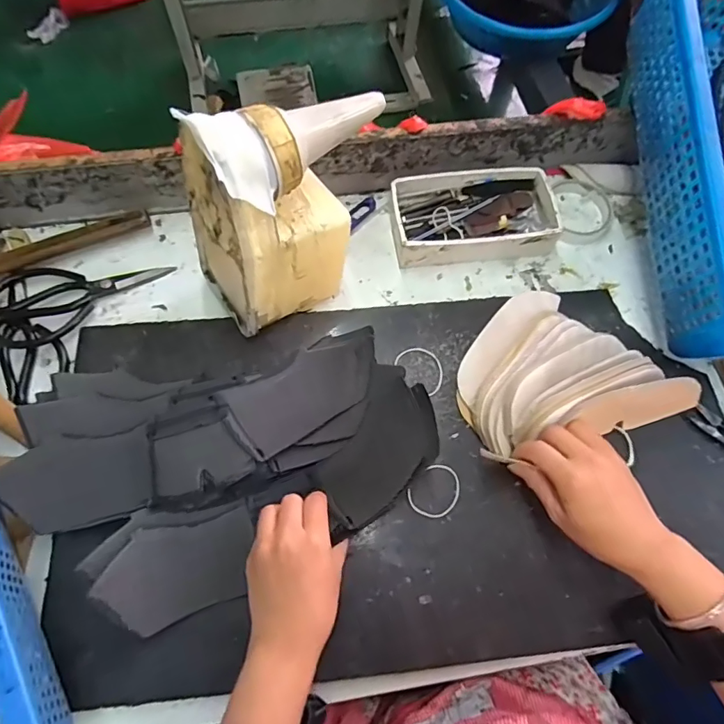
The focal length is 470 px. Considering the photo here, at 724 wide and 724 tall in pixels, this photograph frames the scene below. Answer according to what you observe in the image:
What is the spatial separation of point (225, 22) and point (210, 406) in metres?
1.75

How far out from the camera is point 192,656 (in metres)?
0.44

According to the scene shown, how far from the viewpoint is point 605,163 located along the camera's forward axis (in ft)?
2.00

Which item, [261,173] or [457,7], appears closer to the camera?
[261,173]

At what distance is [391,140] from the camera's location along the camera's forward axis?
0.54m

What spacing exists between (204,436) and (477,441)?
25.5cm

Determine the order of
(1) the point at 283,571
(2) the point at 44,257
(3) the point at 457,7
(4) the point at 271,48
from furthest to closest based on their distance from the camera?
1. (4) the point at 271,48
2. (3) the point at 457,7
3. (2) the point at 44,257
4. (1) the point at 283,571

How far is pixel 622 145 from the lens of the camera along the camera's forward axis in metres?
0.59

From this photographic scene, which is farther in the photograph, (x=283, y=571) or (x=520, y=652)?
(x=520, y=652)

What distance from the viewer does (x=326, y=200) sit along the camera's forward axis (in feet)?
1.49

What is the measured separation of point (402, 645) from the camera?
0.40 meters

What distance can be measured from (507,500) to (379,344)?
0.20 meters

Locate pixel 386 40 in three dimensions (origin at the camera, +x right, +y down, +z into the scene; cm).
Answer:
(9.1, -122.4, 180.2)

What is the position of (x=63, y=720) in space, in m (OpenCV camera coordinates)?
(-0.221, 0.265, 0.350)

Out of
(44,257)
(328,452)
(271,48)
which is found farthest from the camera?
(271,48)

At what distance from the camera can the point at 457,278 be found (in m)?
0.56

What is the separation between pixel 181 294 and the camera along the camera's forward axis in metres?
0.55

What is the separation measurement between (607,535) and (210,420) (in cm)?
33.4

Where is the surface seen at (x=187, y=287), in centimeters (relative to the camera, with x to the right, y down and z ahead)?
(-20.2, -8.7, 54.9)

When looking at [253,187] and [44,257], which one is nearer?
[253,187]

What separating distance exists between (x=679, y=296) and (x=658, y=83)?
0.745 feet

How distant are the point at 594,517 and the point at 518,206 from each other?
0.38 m

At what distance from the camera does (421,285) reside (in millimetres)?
557
